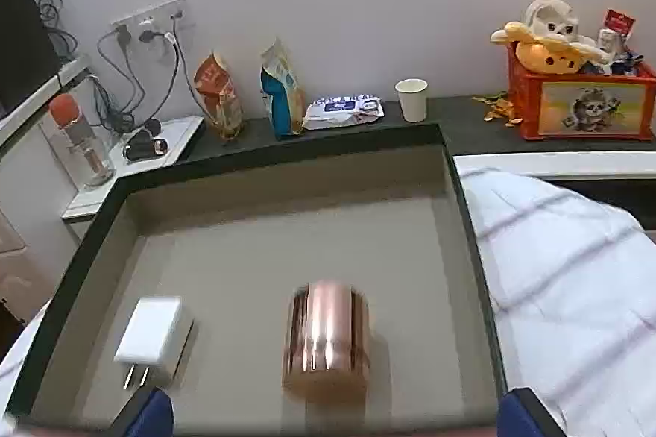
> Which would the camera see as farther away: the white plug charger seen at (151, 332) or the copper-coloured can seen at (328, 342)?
the white plug charger
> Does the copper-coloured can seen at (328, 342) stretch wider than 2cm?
yes
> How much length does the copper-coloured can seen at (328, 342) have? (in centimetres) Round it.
about 7cm
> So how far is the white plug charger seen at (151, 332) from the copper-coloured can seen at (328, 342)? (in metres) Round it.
about 0.13m
